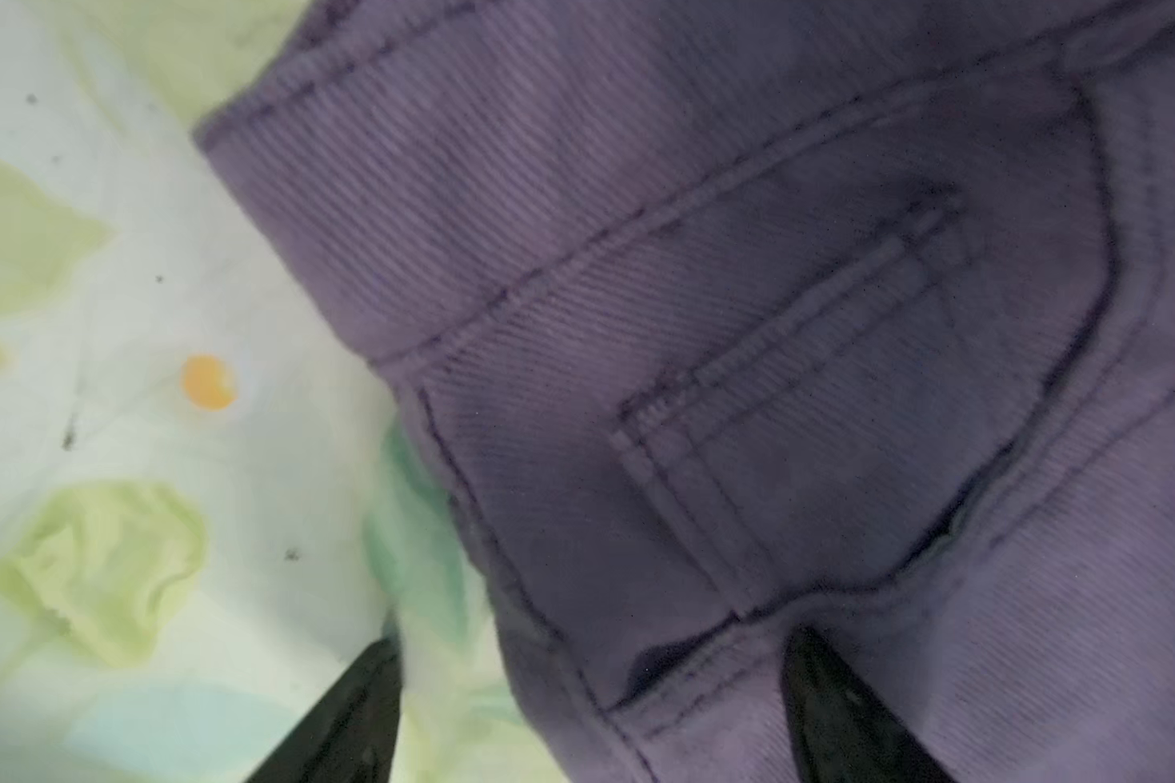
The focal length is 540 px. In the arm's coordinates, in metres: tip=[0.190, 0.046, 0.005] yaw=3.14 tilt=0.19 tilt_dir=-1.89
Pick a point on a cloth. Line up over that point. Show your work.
Cloth: pixel (809, 174)
Going straight down, the gripper lands at: (585, 656)
Error right in the picture ~ 0.030 m
Error up in the picture ~ 0.075 m
Picture right, in the arm's axes = (cos(yaw), sin(yaw)) = (cos(3.14), sin(3.14)) = (-1.000, 0.002)
Picture up, in the arm's axes = (-sin(yaw), cos(yaw)) = (-0.002, -1.000)
Move = error right * picture right + error up * picture up = 0.030 * (-1.000, 0.002) + 0.075 * (-0.002, -1.000) = (-0.030, -0.075) m
Goal = tip + move = (0.190, 0.046) + (-0.030, -0.075) = (0.160, -0.029) m
Length of the move = sqrt((-0.030)**2 + (-0.075)**2) = 0.081 m
Lined up to begin with (within 0.02 m)? 0.081 >= 0.02, so no
